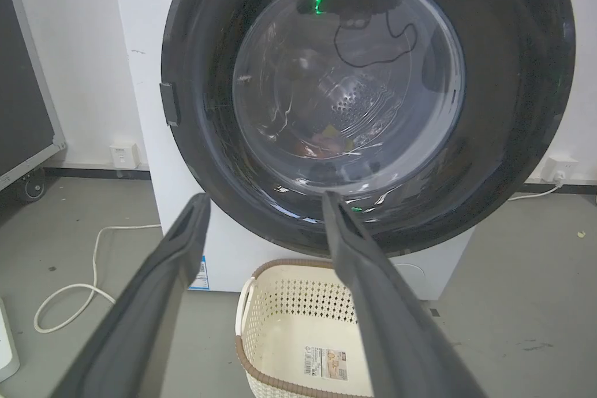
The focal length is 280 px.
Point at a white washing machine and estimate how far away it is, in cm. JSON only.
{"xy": [376, 90], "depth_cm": 44.0}
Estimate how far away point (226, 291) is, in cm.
65.5
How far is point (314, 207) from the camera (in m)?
0.480
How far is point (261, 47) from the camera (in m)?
0.413
